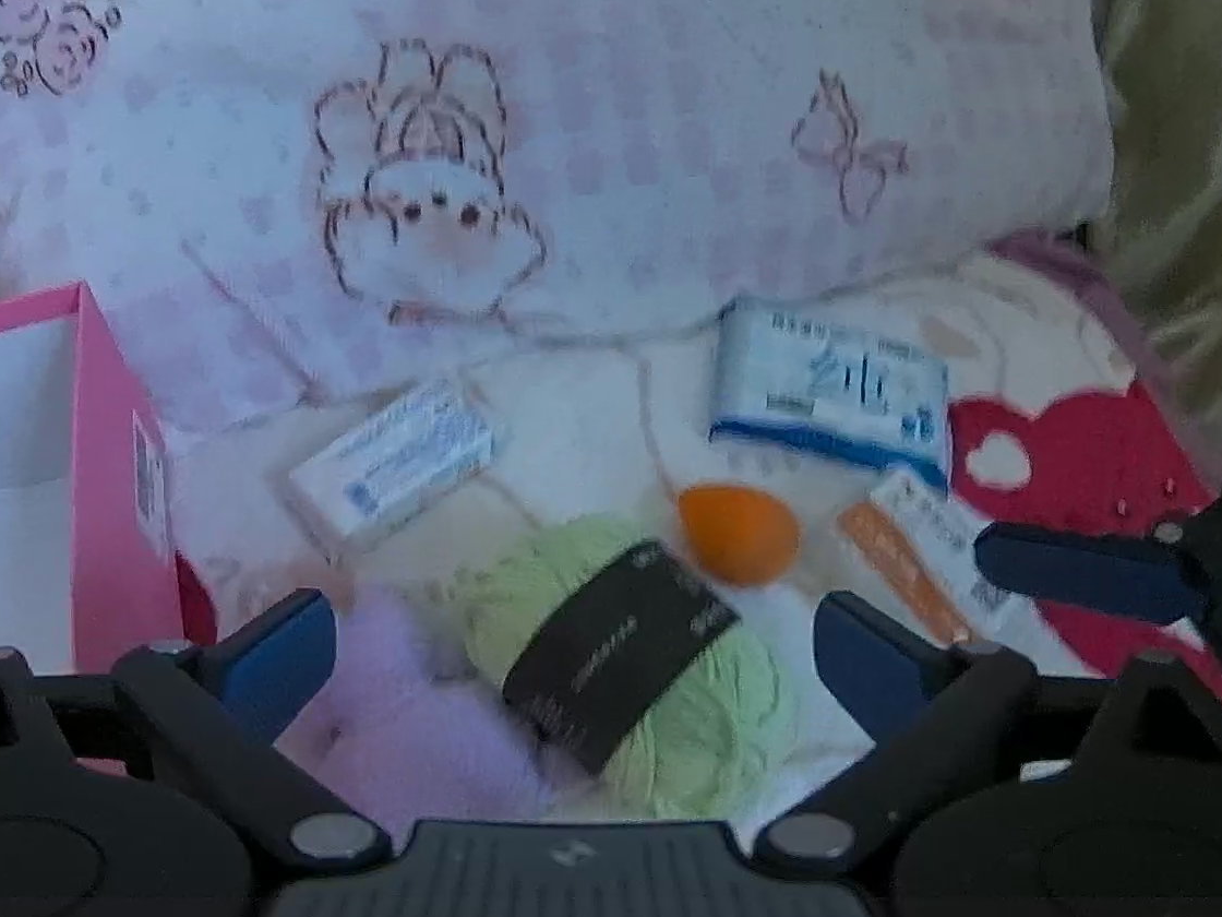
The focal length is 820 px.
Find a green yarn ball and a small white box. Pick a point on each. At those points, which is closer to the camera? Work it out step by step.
Green yarn ball: pixel (701, 719), depth: about 23.0 cm
Small white box: pixel (400, 474), depth: about 33.1 cm
Comparison: 23.0 < 33.1
Answer: green yarn ball
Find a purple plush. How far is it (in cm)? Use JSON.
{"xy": [406, 719], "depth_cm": 26.1}
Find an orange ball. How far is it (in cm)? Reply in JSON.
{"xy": [739, 534], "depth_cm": 31.5}
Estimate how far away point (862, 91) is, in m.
0.349
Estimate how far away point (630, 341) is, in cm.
38.7
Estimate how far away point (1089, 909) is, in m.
0.045
